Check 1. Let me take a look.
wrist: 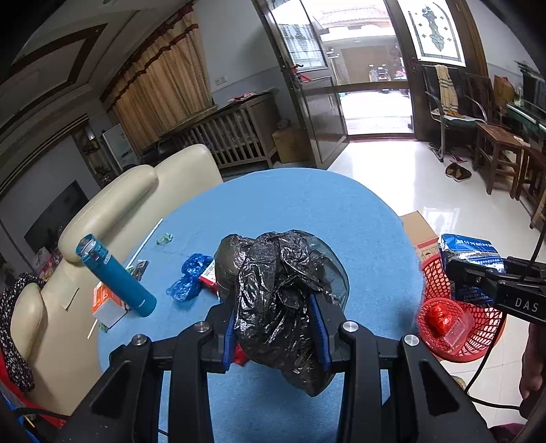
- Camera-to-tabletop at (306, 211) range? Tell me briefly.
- Looks like 0.51 m.
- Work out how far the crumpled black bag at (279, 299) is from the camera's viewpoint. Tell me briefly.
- About 0.10 m from the camera.
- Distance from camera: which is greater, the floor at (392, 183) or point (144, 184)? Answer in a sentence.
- That would be the floor at (392, 183).
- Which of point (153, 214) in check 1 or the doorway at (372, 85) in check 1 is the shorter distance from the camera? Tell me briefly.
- Point (153, 214) in check 1, by the look of it.
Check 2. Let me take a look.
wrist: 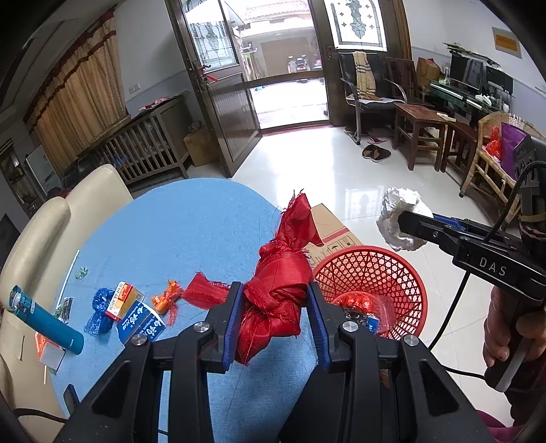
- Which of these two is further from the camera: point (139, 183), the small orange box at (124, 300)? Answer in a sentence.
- It's point (139, 183).
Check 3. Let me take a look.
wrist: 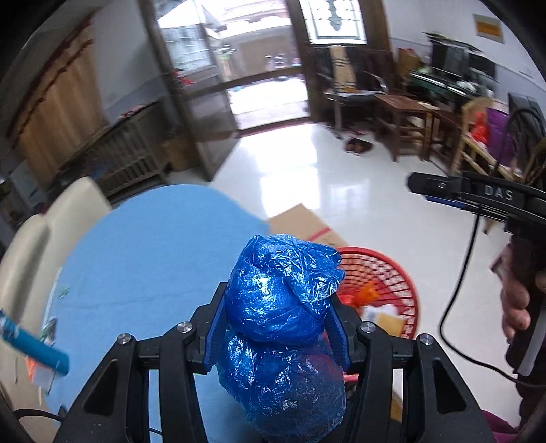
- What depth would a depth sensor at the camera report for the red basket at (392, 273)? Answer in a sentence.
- The red basket at (392, 273) sits about 0.35 m away.
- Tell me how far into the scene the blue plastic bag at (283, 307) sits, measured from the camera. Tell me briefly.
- Roughly 0.09 m from the viewpoint.
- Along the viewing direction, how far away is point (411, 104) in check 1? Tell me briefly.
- About 1.68 m.
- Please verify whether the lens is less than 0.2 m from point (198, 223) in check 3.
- No
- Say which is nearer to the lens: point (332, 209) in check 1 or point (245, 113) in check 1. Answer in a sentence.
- Point (332, 209) in check 1 is closer to the camera.
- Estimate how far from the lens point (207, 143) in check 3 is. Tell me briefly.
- Roughly 1.66 m from the viewpoint.
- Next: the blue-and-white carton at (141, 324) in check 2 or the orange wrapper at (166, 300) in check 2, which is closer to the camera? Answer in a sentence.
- That's the blue-and-white carton.
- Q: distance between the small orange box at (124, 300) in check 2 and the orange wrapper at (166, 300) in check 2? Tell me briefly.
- 0.10 m or so.
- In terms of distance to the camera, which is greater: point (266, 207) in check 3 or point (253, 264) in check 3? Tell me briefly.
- point (266, 207) in check 3
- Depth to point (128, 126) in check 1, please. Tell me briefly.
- Depth: 3.16 m.
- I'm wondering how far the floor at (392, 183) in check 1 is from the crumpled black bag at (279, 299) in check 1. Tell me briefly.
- Estimated: 1.74 m.
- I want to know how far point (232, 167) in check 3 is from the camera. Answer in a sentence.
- It's 1.88 m away.
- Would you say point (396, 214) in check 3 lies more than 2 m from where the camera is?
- No
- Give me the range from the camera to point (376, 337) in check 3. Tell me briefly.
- 0.07 m or so.
